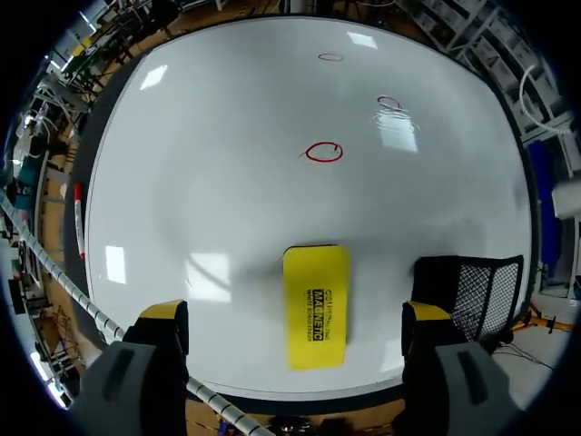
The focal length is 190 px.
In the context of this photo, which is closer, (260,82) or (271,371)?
(271,371)

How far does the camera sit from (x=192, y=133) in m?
0.174

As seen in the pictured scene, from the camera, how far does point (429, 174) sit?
0.173 m

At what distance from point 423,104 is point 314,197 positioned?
8.41 inches

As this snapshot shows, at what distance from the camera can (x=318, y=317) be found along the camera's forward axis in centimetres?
13.5

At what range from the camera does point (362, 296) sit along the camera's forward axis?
0.533 feet

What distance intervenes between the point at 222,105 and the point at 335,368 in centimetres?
31.2

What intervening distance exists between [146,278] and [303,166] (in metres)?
0.210

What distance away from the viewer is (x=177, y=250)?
0.538 ft

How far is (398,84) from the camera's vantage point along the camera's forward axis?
18.3cm

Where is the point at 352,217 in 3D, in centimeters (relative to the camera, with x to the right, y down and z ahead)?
(5.2, -0.5, 16.8)

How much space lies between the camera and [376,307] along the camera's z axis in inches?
6.36

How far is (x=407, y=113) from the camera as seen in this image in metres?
0.179

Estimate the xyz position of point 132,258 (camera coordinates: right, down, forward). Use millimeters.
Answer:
(-191, 42, 162)

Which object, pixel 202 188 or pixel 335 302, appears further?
pixel 202 188

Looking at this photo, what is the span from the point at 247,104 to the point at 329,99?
9.1cm

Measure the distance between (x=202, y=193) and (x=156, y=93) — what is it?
207mm

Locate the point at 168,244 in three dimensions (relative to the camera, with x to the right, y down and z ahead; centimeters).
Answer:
(-13.0, 2.3, 16.4)

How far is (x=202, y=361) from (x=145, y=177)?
0.222 metres

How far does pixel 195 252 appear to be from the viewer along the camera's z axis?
0.164m
